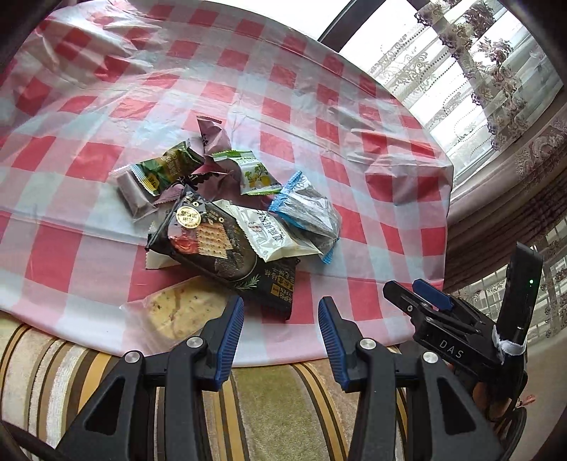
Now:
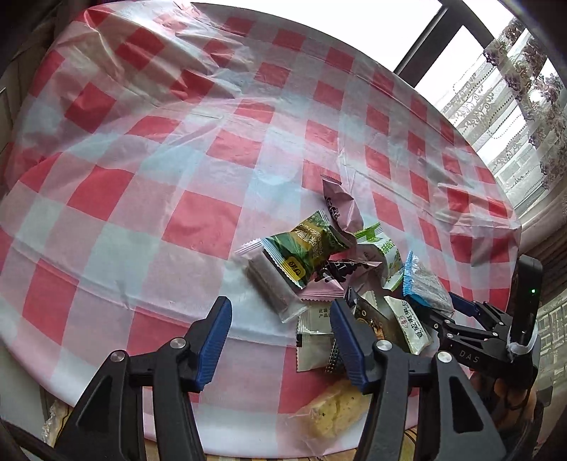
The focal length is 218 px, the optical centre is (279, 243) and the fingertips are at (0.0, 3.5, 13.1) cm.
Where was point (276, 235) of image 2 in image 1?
[144, 161]
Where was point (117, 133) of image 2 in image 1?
[50, 112]
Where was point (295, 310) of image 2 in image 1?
[146, 212]
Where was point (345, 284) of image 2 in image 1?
[198, 192]
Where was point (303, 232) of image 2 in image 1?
[165, 156]
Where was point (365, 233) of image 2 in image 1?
[227, 154]
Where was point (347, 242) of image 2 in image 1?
[203, 159]
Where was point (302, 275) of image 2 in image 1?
[157, 186]
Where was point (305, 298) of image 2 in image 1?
[156, 203]
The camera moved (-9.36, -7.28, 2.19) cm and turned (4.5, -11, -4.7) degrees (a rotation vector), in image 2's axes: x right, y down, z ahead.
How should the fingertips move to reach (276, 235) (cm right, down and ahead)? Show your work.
Same point in image 1: (144, 161)
Lens distortion: too large to triangulate
Depth by eye ≈ 19.1 cm
Right of the camera = (x - centre x) × depth / focal length = (276 - 279) × 19.1 / 218 = -0.3 cm
Down from the camera = (y - centre y) × depth / focal length = (235 - 243) × 19.1 / 218 = -0.7 cm
Offset = (right, down, depth) - fingertips = (-0.3, -0.7, 19.1) - (0.0, 3.5, 13.1) = (-0.3, -4.2, 6.0) cm
Between the fingers? no
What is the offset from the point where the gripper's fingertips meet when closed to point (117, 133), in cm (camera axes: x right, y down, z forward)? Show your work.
Same point in image 1: (50, 112)
Lens distortion: too large to triangulate
Depth by eye ≈ 18.3 cm
Right of the camera ≈ -19.6 cm
Down from the camera ≈ -13.3 cm
Offset = (right, down, depth) - fingertips = (-19.6, -13.3, 18.3) - (0.0, 3.5, 13.1) = (-19.6, -16.8, 5.2) cm
Between the fingers? no
